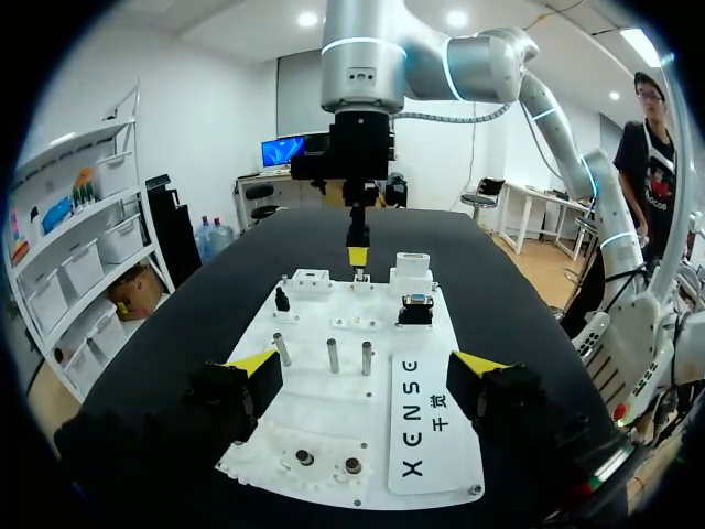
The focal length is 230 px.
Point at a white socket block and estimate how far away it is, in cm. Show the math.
Pixel: (412, 265)
Endpoints: (397, 264), (429, 266)
Span in the image = √((429 - 397)² + (266 - 264)²) = 32 px
Actual span ≈ 4.4 cm
Distance = focal length × actual span / span in the image = 230 × 4.4 / 32 = 31.6 cm
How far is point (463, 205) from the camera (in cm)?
295.3
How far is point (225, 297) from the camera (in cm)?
32.9
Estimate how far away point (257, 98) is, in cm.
231.9
